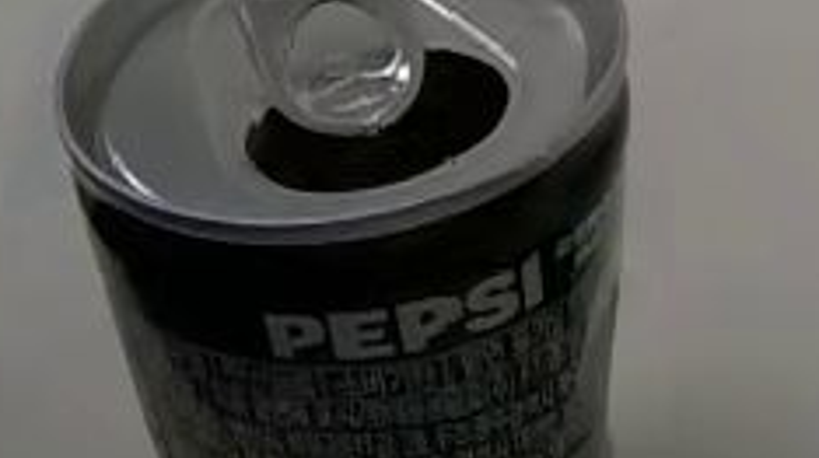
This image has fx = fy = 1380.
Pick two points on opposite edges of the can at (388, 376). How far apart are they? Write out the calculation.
Actual size ≈ 4.5 cm
Edge pixels: (133, 385), (612, 369)
Size in the image = √((612 - 133)² + (385 - 369)²) = 479 px
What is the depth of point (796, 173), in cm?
25.5
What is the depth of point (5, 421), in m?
0.229
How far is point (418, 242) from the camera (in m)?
0.104
